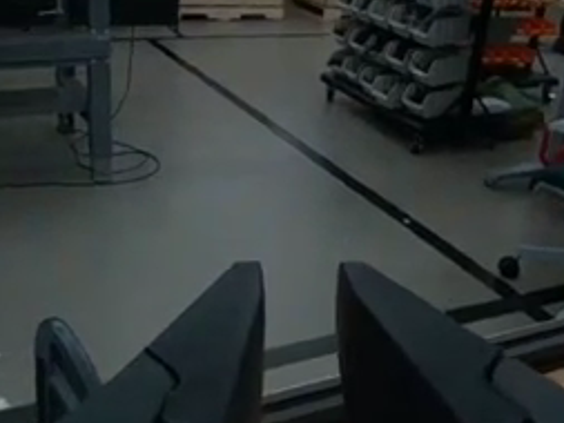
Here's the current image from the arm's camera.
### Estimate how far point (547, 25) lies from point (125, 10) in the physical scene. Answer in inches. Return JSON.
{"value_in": 103.6}

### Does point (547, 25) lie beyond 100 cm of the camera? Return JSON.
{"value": true}

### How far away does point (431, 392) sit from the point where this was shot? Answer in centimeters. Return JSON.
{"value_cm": 7.0}

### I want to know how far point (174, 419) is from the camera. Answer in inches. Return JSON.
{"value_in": 2.4}

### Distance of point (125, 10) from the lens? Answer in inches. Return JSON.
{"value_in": 182.2}

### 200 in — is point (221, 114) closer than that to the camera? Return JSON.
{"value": true}

